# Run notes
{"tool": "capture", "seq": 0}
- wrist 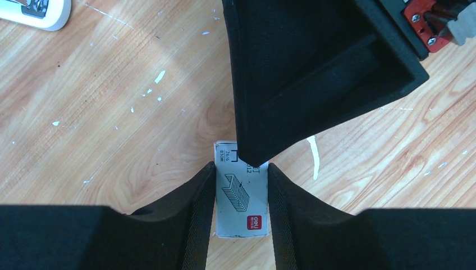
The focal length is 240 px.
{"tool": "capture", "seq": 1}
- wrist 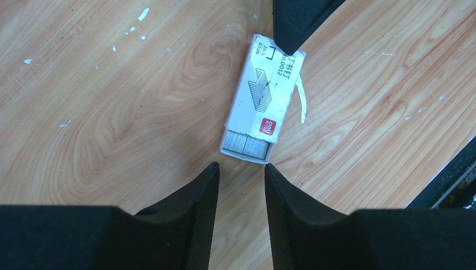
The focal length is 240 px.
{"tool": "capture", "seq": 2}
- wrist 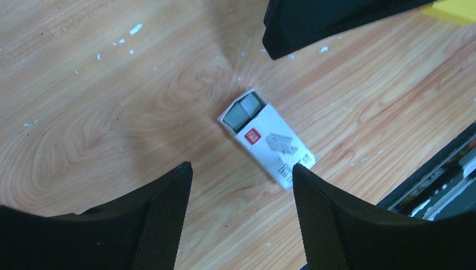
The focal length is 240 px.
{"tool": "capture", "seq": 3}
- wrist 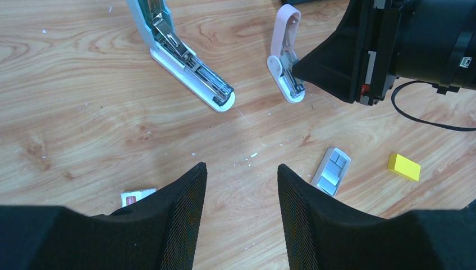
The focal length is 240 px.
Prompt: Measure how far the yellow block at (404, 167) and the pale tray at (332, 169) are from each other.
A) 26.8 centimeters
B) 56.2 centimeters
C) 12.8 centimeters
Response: C

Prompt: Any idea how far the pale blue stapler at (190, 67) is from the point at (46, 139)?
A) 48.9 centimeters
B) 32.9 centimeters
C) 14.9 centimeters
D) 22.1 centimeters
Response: C

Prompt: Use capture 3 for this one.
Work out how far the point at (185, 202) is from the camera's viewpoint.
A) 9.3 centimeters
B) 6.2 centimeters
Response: A

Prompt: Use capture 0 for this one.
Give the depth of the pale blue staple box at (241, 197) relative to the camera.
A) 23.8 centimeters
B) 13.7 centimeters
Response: B

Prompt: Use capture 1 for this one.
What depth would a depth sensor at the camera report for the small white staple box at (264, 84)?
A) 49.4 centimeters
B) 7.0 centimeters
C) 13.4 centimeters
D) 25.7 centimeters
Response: C

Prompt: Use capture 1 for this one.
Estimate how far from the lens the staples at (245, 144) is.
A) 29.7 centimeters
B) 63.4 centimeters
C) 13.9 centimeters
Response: C

